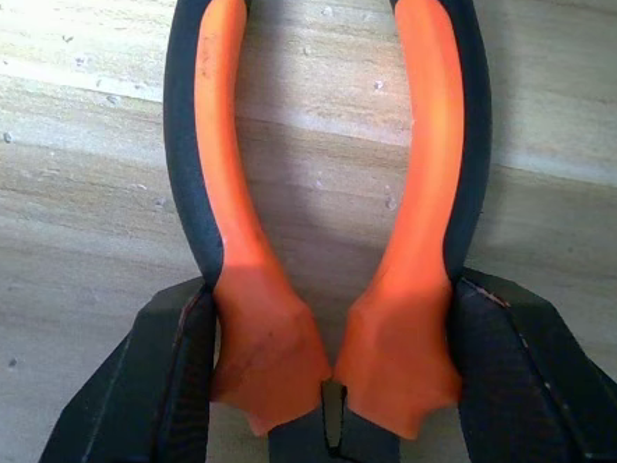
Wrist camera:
> Find the real distance, not the image one, between the pliers seen at (258, 303) and point (173, 423).
Around 1.1 inches
> the depth at the pliers seen at (258, 303)?
Around 3.4 inches
> Checking: how far is point (249, 254) from my camera right now?
Around 3.5 inches
> Which object lies further away from the lens, point (392, 434) or point (173, 423)?
Point (392, 434)
> What's the distance to point (45, 180) from the camera position?
Around 4.3 inches
> camera to point (457, 331) distance pls
Around 3.6 inches
